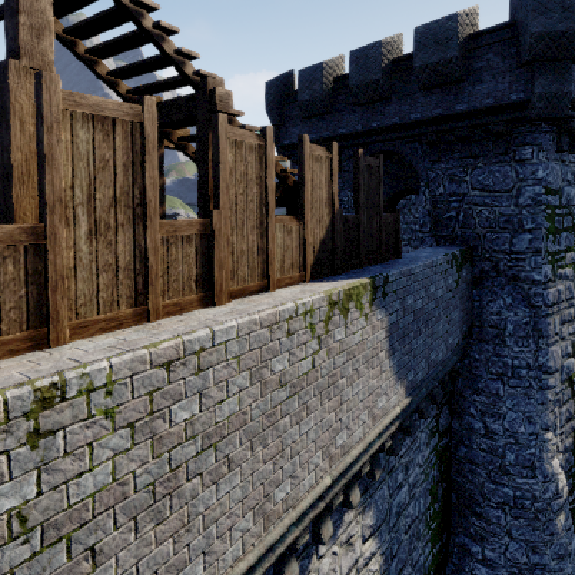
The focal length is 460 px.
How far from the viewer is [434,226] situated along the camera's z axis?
47.9 feet

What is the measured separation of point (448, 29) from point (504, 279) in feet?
23.5

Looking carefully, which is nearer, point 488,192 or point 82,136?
point 82,136

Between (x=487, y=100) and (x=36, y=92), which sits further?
(x=487, y=100)

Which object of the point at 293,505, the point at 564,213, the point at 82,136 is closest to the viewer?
the point at 82,136

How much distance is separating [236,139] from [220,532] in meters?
4.18

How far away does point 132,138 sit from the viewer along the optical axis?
13.6 feet

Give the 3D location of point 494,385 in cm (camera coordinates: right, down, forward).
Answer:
(557, 253, 1337)

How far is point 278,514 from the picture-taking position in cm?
563

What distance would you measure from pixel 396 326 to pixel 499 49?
28.3 feet

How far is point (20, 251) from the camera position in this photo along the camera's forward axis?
339cm

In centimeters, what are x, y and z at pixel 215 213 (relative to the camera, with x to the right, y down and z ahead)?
(-83, -87, 510)

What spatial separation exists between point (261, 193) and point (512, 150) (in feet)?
31.7

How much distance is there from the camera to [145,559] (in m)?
3.95

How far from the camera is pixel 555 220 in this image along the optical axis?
1280 centimetres

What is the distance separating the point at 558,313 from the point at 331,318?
32.0 feet

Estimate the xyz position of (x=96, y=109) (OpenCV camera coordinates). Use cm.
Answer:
(-168, -158, 375)

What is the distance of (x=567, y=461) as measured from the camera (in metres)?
14.5

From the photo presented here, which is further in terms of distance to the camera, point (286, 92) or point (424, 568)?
point (286, 92)

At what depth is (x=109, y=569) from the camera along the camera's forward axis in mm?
3655

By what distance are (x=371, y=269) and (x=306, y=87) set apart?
10.7 meters

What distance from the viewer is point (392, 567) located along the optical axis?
34.8 feet

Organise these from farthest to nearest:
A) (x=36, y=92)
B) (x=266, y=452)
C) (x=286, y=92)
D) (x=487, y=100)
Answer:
(x=286, y=92) → (x=487, y=100) → (x=266, y=452) → (x=36, y=92)
